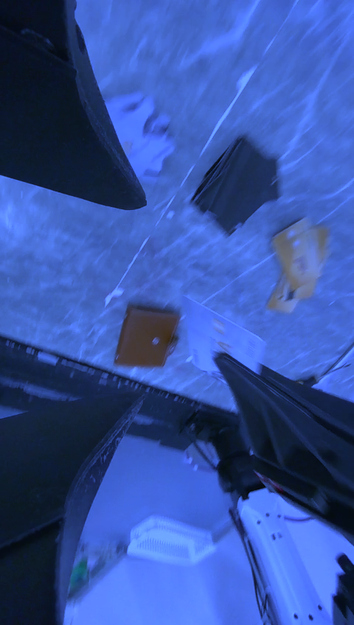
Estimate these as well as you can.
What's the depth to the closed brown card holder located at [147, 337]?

47.5 cm

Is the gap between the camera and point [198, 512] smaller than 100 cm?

yes

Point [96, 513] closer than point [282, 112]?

no

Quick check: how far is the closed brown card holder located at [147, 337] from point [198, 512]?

61.3 cm

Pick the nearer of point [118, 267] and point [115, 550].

point [118, 267]

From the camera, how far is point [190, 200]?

39.6 cm

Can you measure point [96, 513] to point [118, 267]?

60.6 cm

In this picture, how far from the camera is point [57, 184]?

12.1 cm

